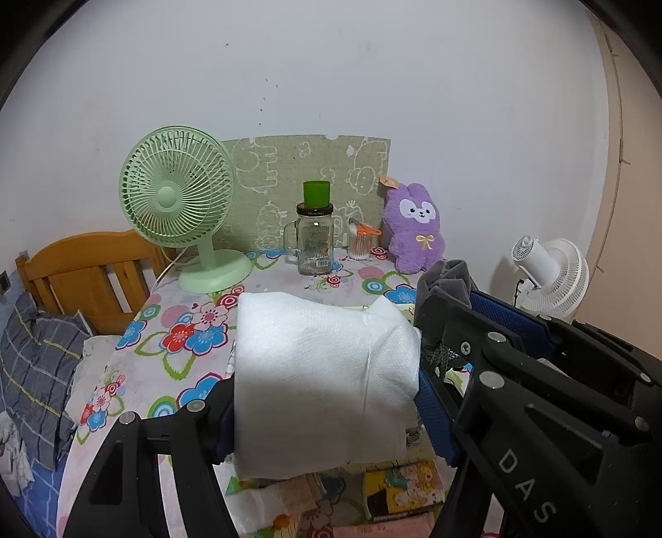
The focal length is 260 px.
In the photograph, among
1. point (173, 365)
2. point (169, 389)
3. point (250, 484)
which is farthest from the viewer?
point (173, 365)

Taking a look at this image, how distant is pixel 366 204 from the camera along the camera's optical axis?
2.010 ft

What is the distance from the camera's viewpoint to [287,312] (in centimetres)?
9.3

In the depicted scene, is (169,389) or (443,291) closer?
(443,291)

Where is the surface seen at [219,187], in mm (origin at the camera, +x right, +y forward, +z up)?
(-183, 358, 164)

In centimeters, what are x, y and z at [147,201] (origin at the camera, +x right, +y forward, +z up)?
(-30.1, 31.4, 14.2)

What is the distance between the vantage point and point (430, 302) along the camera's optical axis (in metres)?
0.11

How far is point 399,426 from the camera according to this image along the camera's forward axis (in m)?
0.10

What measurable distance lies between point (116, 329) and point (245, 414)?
95.0 centimetres

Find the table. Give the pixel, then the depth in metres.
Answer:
(137,364), 0.300 metres

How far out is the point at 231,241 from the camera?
617mm

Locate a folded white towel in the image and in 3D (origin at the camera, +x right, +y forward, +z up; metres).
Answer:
(323, 381), at (-0.004, 0.090, -0.034)

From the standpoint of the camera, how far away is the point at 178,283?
19.60 inches

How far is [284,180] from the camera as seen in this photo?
55.6cm

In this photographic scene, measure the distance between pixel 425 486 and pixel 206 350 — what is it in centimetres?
33.8

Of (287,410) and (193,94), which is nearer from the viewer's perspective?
(287,410)

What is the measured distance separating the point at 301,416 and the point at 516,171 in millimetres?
875

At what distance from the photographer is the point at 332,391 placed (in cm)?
9.0

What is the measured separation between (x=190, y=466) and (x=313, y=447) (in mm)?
51
